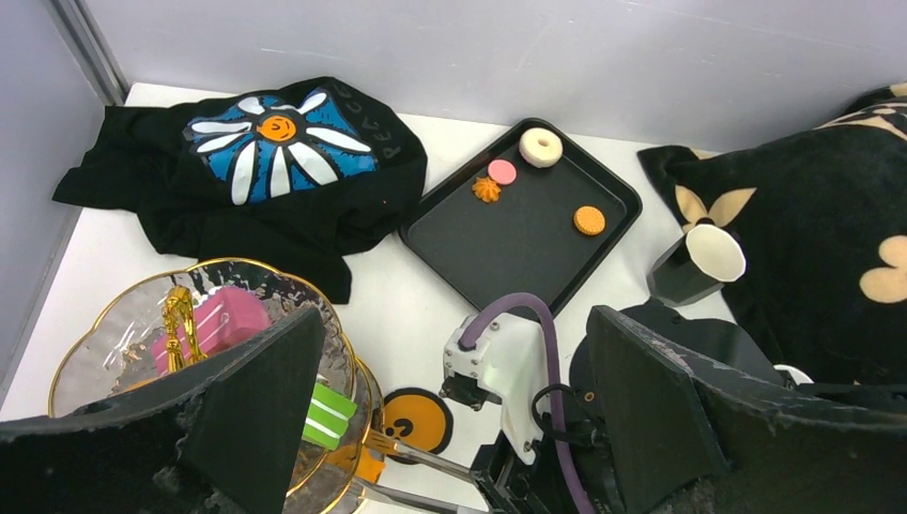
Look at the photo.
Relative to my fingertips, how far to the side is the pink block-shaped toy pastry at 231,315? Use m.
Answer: left 0.130
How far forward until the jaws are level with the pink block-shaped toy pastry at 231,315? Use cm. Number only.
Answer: 6.4
